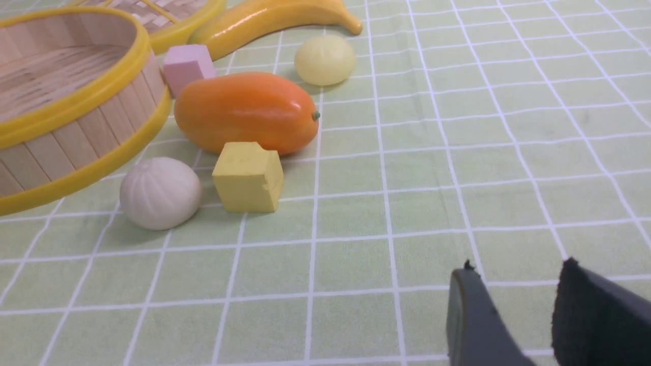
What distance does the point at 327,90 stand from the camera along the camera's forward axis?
402 mm

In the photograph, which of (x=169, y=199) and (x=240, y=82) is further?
(x=240, y=82)

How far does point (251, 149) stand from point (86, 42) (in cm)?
28.4

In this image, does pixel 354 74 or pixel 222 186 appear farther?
pixel 354 74

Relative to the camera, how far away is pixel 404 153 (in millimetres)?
327

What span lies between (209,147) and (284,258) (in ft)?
0.383

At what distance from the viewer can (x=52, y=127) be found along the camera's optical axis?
320mm

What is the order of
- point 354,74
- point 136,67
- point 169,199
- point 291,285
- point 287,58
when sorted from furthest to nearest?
point 287,58 → point 354,74 → point 136,67 → point 169,199 → point 291,285

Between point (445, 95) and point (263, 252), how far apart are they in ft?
0.638

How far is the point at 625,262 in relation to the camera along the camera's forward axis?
24.5 cm

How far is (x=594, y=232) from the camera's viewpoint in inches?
10.27

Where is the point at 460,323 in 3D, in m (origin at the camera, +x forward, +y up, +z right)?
(0.091, -0.026, 0.024)

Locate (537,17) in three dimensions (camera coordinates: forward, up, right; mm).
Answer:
(430, 161, 187)

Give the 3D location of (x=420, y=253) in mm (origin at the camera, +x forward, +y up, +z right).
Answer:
(266, -36, 49)

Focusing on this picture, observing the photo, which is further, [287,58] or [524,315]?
[287,58]

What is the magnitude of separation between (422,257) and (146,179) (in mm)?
178

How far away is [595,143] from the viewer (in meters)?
0.307

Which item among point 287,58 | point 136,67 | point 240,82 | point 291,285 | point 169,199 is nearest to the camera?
point 291,285

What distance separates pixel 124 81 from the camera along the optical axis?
35.0cm

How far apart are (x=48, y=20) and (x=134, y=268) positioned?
317 mm

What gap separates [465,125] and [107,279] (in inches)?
10.37

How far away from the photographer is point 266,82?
1.058 ft

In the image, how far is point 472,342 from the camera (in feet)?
0.278
